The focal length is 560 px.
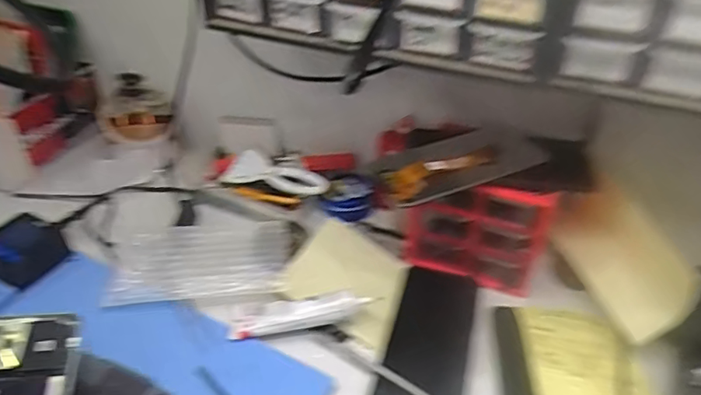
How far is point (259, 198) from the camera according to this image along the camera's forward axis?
0.639 meters

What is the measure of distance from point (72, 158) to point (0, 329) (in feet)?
1.054

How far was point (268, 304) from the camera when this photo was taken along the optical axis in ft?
1.697

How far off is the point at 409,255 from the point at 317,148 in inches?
7.49

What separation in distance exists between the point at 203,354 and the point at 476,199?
0.916 ft

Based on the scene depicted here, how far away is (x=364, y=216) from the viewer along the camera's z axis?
62.5cm

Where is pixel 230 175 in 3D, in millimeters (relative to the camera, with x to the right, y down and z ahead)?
(-142, -26, 656)

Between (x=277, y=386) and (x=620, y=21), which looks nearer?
(x=620, y=21)

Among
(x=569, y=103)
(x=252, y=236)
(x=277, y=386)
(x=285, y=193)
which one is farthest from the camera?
(x=285, y=193)

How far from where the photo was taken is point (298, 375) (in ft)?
1.532

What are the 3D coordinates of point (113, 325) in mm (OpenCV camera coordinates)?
(-213, 114, 497)

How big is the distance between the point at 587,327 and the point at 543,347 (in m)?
0.060

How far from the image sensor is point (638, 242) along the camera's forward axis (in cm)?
49.7

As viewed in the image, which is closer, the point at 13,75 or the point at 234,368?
the point at 234,368

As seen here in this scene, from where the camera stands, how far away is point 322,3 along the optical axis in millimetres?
428

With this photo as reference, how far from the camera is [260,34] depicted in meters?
0.459

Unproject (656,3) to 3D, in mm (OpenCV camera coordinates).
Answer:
(192, -121, 348)

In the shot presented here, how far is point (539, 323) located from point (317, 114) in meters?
0.333

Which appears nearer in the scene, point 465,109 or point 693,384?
point 693,384

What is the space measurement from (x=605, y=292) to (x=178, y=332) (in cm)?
38.9

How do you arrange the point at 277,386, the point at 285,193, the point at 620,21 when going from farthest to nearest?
the point at 285,193 > the point at 277,386 > the point at 620,21

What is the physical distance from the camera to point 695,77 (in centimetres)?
36.3

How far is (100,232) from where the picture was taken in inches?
24.02
